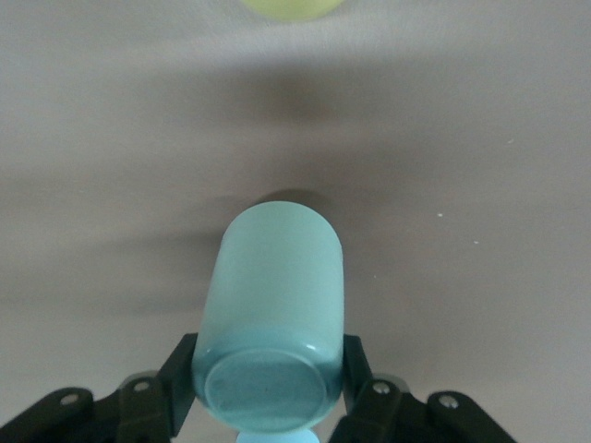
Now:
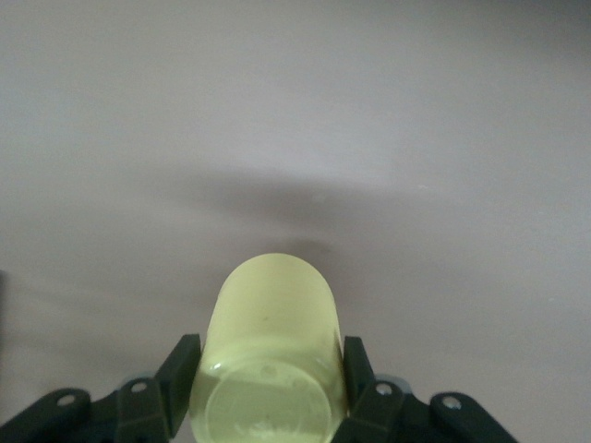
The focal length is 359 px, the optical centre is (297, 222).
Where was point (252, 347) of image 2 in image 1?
moved
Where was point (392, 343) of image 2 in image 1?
[367, 39]
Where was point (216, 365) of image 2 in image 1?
moved
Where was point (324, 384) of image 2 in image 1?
moved
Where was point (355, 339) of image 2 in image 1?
on the gripper
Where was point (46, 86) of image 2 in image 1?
out of view
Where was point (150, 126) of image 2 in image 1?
out of view
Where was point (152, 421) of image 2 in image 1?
on the gripper
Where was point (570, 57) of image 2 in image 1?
out of view
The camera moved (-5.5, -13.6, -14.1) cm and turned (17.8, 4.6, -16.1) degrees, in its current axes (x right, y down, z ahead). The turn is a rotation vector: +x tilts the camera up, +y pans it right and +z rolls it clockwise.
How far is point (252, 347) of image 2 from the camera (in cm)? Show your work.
In image 1: it moved, so can't triangulate
Estimated depth: about 12.4 cm
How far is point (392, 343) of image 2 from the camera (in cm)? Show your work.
In image 1: (367, 39)
Lens distortion: small
Corrected for the turn = (367, 39) rotated by (-17.8, -4.6, 16.1) degrees = (361, 183)
Parallax in y = 183 - 343 = -160 px
Pixels from centre = 183 - 222 = -39 px
Depth = (focal length * move down - pixels from centre * move ahead) / parallax = (359 * (-13.6) - (-39) * (-14.1)) / (-160) = (-4882.4 - 549.9) / (-160) = -5432.3 / (-160) = 34.0 cm
